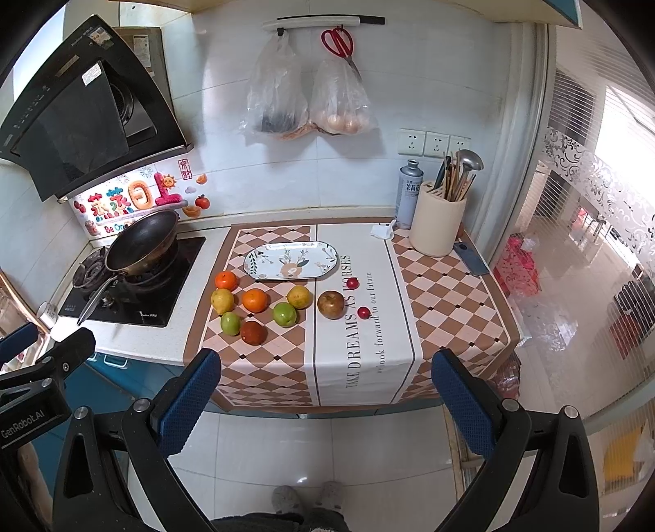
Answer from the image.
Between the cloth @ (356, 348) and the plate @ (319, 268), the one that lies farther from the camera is the plate.
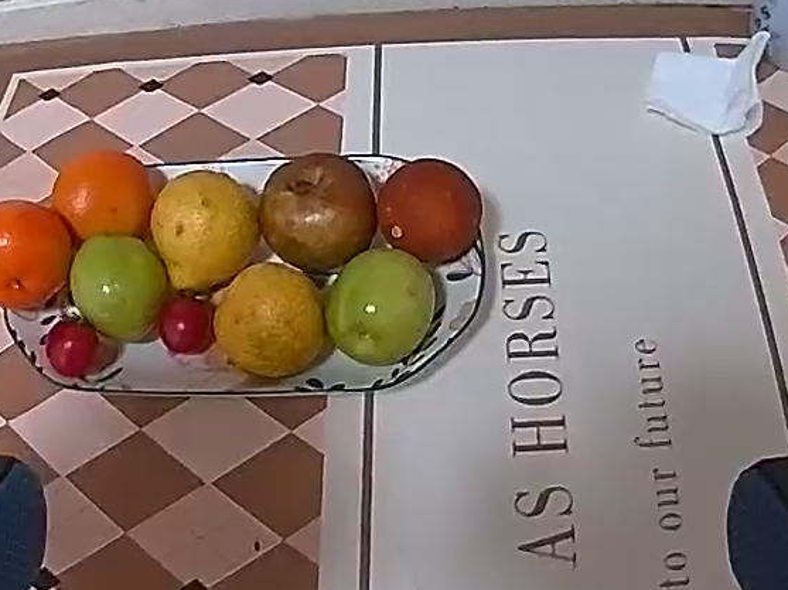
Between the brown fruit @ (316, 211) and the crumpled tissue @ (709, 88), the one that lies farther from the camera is the crumpled tissue.
